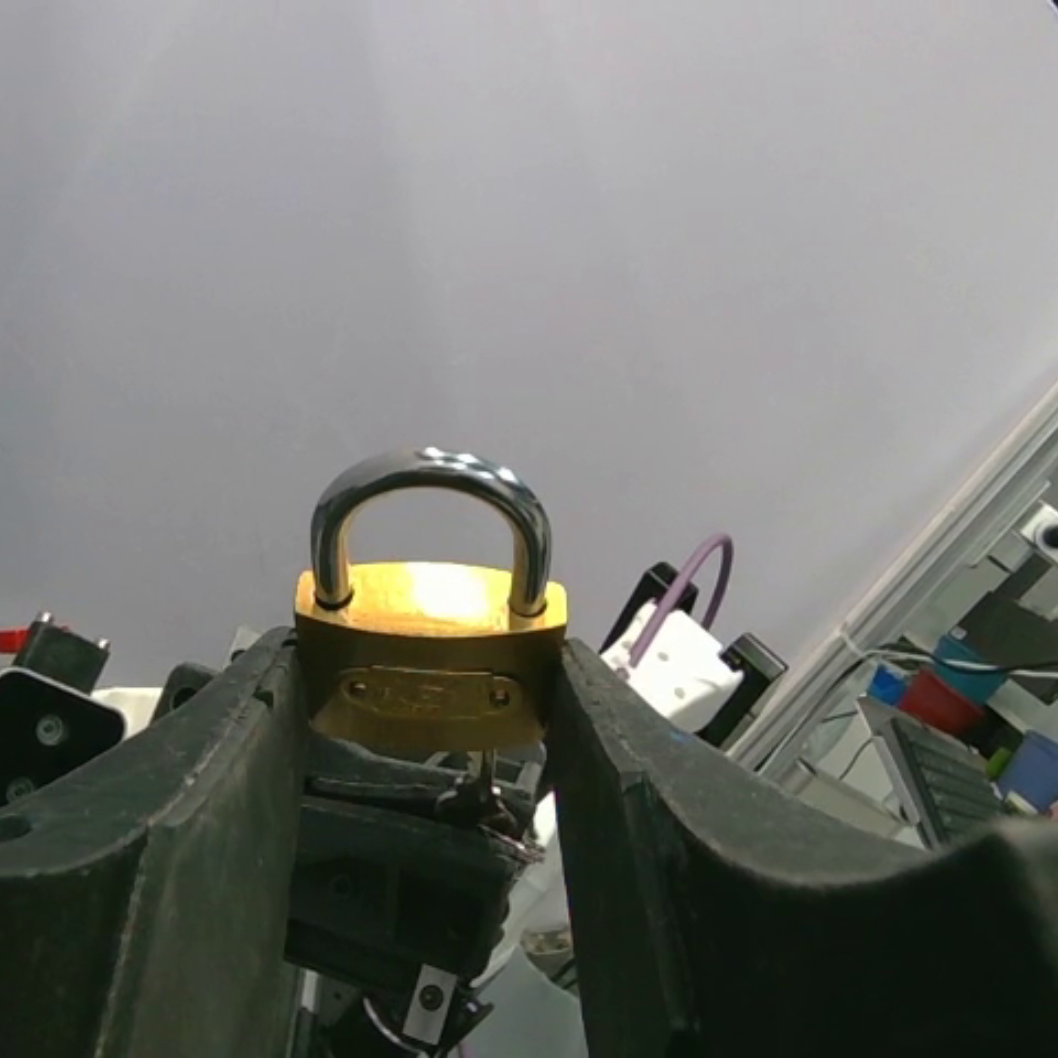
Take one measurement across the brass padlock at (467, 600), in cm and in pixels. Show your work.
Actual span ≈ 3.8 cm
Endpoints: (296, 600), (565, 600)
Span in the image = 565 - 296 = 269 px
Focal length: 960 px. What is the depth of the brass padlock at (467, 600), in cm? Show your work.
Depth = focal length * actual span / span in the image = 960 * 3.8 / 269 = 13.6 cm
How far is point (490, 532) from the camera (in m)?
0.860
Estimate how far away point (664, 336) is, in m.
0.802
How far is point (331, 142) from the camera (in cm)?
73.9
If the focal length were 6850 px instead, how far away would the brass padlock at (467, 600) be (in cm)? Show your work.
Depth = focal length * actual span / span in the image = 6850 * 3.8 / 269 = 96.8 cm
